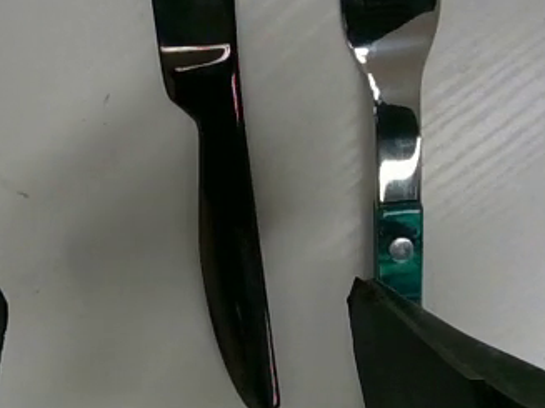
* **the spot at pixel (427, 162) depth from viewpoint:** 177 millimetres
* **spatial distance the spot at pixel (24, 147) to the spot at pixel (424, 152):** 104 millimetres
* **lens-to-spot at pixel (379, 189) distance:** 176 millimetres
